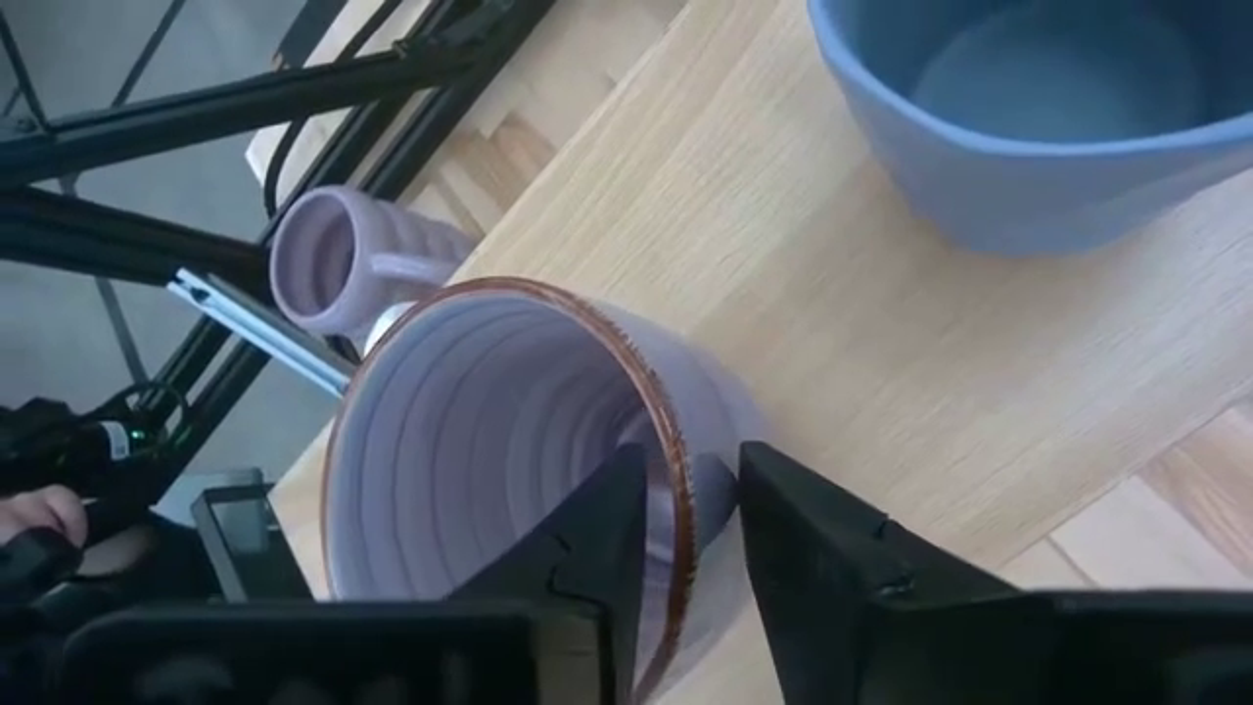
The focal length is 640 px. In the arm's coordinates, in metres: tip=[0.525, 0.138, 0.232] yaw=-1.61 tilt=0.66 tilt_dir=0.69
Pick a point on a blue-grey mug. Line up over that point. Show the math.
Blue-grey mug: at (1054, 110)
Spot straight below the gripper: (806, 451)
Gap right in the image ≈ 0.069 m
Gap up in the image ≈ 0.091 m
Image right, in the arm's axes = (cos(yaw), sin(yaw)) = (cos(-1.61), sin(-1.61)) = (-0.039, -0.999)
Image up, in the arm's axes = (-sin(yaw), cos(yaw)) = (0.999, -0.039)
Move = gap right × image right + gap up × image up = 0.069 × (-0.039, -0.999) + 0.091 × (0.999, -0.039) = (0.088, -0.072) m
New position = tip + move = (0.525, 0.138) + (0.088, -0.072) = (0.613, 0.066) m
Length of the move = √(0.088² + (-0.072)²) = 0.114 m
Lined up before the move (within 0.02 m)? 0.114 ≥ 0.02, so no
